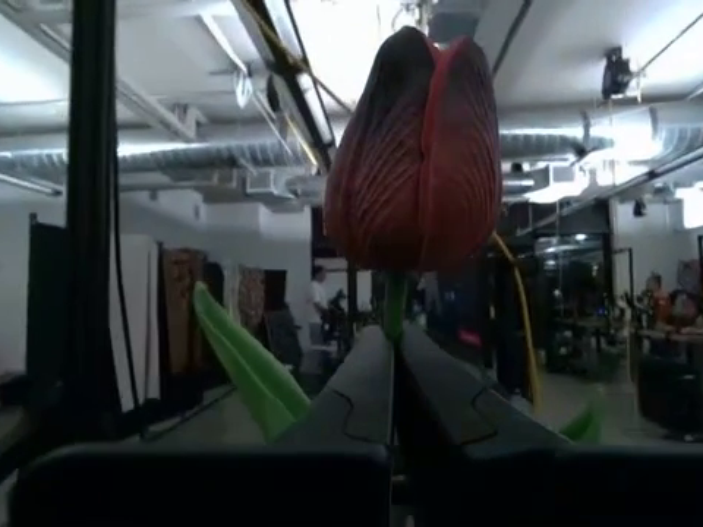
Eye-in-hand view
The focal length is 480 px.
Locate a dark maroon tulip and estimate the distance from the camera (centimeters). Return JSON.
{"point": [421, 139], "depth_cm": 10}
